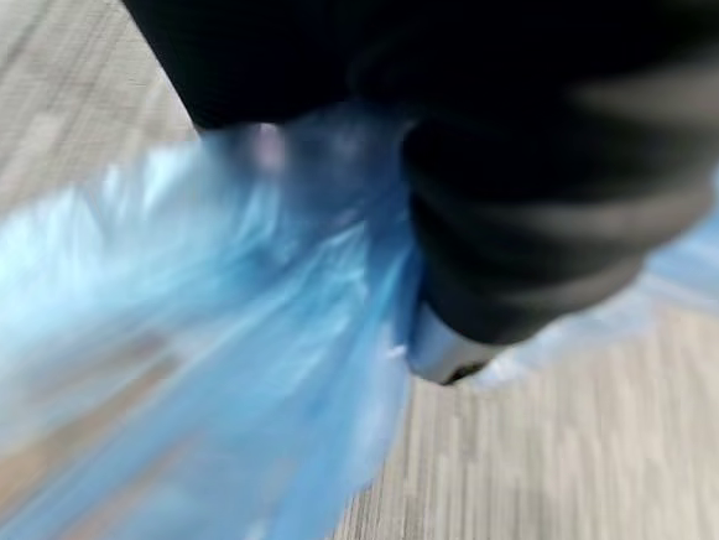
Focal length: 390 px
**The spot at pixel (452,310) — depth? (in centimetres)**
7.7

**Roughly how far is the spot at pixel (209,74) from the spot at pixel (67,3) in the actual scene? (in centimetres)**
78.1

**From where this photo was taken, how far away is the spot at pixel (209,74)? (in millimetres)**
74

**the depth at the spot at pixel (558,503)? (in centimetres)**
81.7

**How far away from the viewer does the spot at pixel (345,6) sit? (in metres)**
0.049

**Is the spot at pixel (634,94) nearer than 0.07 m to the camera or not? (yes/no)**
Yes

